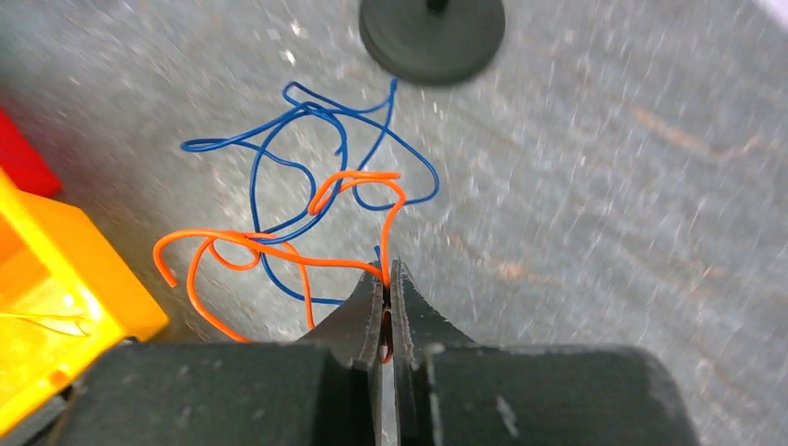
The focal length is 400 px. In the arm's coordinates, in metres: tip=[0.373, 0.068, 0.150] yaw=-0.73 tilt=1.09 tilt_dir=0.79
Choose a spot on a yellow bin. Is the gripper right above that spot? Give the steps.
Yellow bin: at (61, 336)
Going straight down, the gripper lands at: (370, 286)
Gap right in the picture ≈ -0.201 m
Gap up in the picture ≈ -0.033 m
Picture right, in the arm's axes = (cos(yaw), sin(yaw)) = (cos(-0.73), sin(-0.73)) = (0.745, -0.667)
Picture up, in the arm's axes = (-sin(yaw), cos(yaw)) = (0.667, 0.745)
Move = gap right * picture right + gap up * picture up = -0.201 * (0.745, -0.667) + (-0.033) * (0.667, 0.745) = (-0.172, 0.109) m
Goal = tip + move = (0.373, 0.068) + (-0.172, 0.109) = (0.201, 0.177) m
Distance to move = sqrt((-0.172)^2 + 0.109^2) = 0.204 m
Lined up (within 0.02 m)? 0.204 >= 0.02, so no
